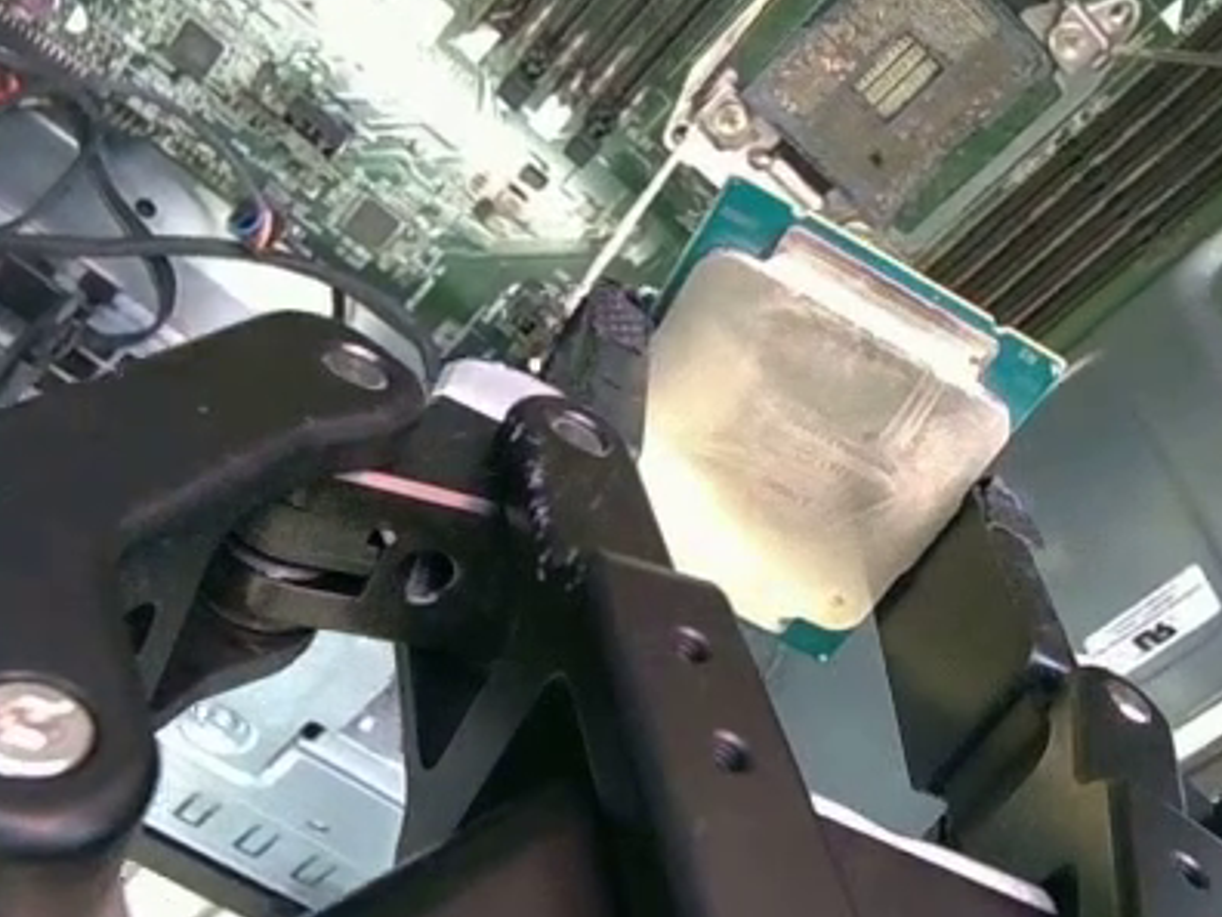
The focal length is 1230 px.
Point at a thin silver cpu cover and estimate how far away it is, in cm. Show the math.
Position in the image: (831, 399)
Edges: (656, 342), (950, 517)
Apparent size = sqrt((950 - 656)^2 + (517 - 342)^2) = 342 px
Physical size: about 4.1 cm
Depth = focal length * physical size / apparent size = 1230 * 4.1 / 342 = 14.7 cm
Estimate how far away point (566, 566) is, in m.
0.092
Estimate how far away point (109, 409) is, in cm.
8.4
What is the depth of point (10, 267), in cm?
28.3
